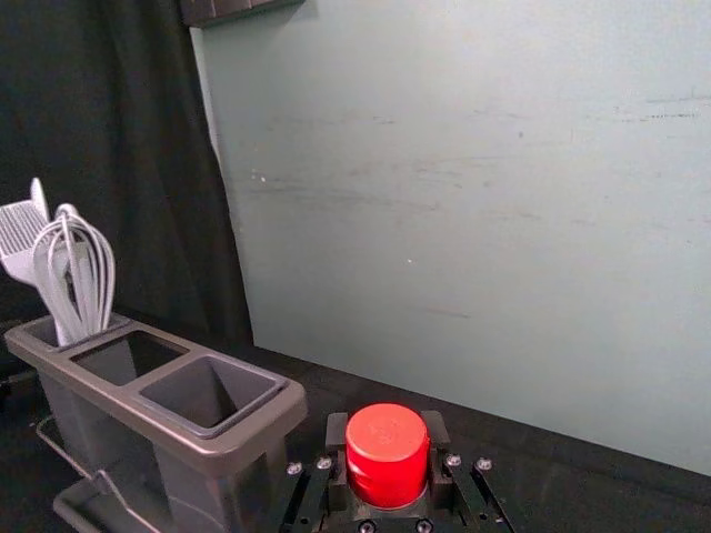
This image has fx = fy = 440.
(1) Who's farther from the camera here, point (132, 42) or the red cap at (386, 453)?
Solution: point (132, 42)
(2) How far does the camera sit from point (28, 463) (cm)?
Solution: 40.4 cm
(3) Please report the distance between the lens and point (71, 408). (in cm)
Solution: 29.3 cm
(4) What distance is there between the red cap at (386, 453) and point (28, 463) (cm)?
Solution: 43.6 cm
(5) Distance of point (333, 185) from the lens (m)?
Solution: 0.806 m
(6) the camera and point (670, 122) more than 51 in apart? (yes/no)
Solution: no
